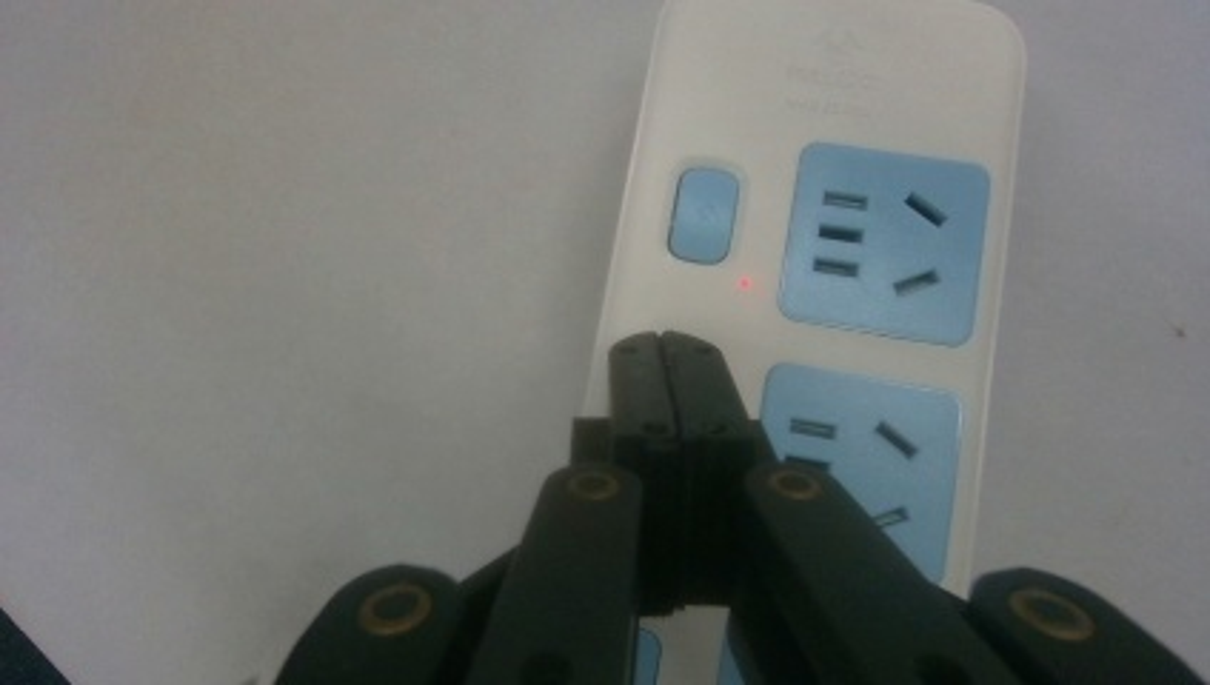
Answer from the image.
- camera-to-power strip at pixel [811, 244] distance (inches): 4
